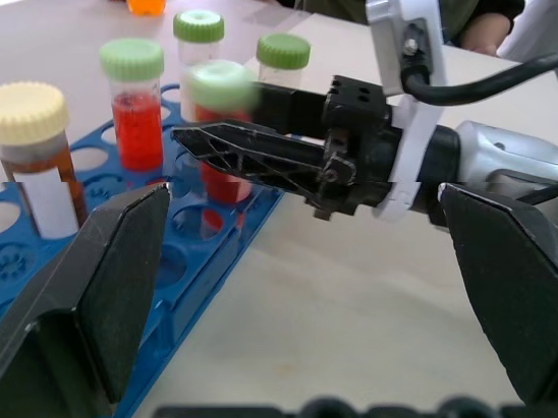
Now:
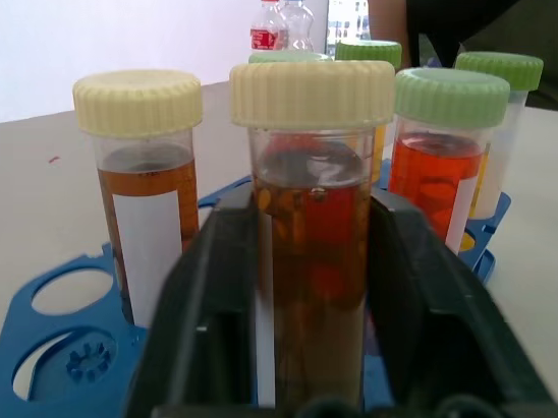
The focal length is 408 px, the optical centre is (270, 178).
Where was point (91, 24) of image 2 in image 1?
out of view
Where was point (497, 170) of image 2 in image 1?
hidden
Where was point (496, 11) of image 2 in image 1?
out of view
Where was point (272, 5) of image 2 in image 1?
out of view
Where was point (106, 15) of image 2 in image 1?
out of view
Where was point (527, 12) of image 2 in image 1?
out of view
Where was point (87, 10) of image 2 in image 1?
out of view
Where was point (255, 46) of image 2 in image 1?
out of view
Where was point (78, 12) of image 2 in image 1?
out of view
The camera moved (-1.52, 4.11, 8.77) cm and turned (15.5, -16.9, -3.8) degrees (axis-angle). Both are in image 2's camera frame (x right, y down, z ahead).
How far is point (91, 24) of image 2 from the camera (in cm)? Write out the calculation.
In image 1: out of view, so can't triangulate
Estimated depth ≈ 78.6 cm
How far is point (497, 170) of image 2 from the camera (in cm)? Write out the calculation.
In image 1: hidden, so can't triangulate
Estimated depth ≈ 18.2 cm
